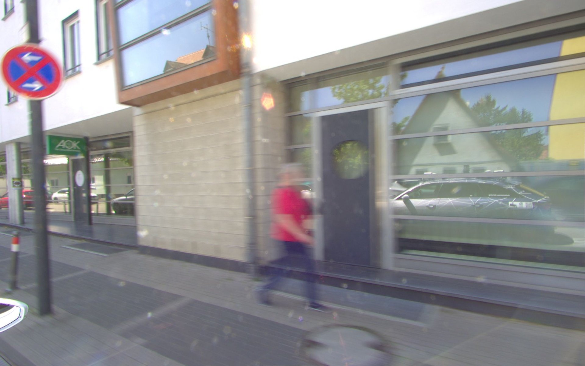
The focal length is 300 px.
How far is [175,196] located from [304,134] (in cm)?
270

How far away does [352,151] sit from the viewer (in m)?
4.66

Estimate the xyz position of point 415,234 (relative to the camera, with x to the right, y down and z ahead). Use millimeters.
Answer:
(1726, 625, 4215)

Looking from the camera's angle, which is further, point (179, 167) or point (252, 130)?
point (179, 167)

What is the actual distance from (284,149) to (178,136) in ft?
6.77

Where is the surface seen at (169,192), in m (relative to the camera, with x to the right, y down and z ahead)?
(-2.39, 0.07, 5.77)

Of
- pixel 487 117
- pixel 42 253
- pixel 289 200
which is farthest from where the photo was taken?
pixel 42 253

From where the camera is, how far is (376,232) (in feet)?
13.7

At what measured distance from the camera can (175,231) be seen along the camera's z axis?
5.68 metres

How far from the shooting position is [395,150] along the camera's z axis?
416 centimetres

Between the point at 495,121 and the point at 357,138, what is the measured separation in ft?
5.54

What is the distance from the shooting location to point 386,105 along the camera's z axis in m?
4.14

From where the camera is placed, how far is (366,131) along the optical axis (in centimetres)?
422

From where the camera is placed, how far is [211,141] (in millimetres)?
5095

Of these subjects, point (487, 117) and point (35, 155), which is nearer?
point (487, 117)

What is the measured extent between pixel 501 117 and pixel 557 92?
570mm

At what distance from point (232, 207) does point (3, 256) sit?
565cm

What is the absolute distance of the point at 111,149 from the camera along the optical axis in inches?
387

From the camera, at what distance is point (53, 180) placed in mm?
37686

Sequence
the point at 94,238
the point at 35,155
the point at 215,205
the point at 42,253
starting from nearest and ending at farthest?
1. the point at 215,205
2. the point at 42,253
3. the point at 94,238
4. the point at 35,155

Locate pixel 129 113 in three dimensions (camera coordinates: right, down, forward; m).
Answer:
(-3.84, -1.70, 7.05)

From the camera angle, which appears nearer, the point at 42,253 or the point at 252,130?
the point at 252,130

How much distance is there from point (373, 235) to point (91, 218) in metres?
9.78
